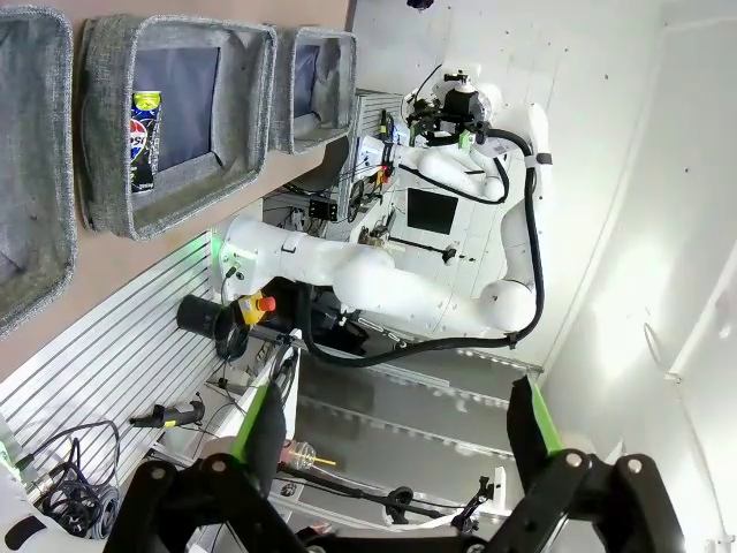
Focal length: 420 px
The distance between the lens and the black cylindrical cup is 84.3 centimetres.
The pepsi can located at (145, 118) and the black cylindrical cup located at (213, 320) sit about 56.0 centimetres from each other.
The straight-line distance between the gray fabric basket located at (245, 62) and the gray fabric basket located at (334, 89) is 35.4 centimetres.
